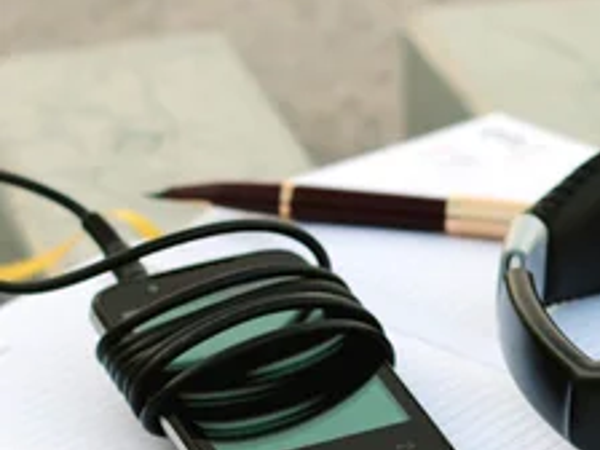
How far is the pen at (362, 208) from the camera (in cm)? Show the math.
Opposite edges: (156, 192), (513, 220)
Actual size parallel to the image plane ~ 9.7 cm
Size in the image = sqrt((513 - 156)**2 + (220 - 192)**2) = 358 px
Focal length ~ 6530 px
Depth = focal length * actual size / size in the image = 6530 * 9.7 / 358 = 176.9 cm
